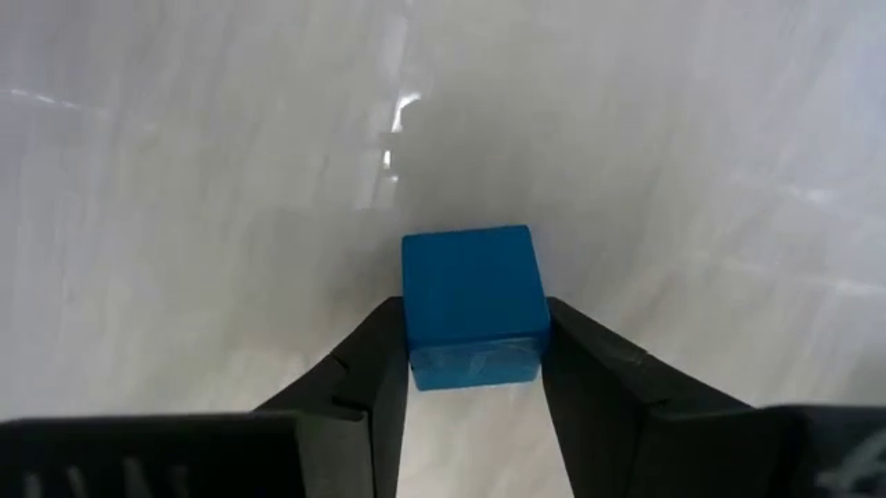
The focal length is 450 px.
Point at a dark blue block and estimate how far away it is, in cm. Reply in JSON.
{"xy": [478, 318], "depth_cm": 9.5}
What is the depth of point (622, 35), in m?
0.103
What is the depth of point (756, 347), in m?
0.115
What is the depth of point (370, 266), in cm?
11.3
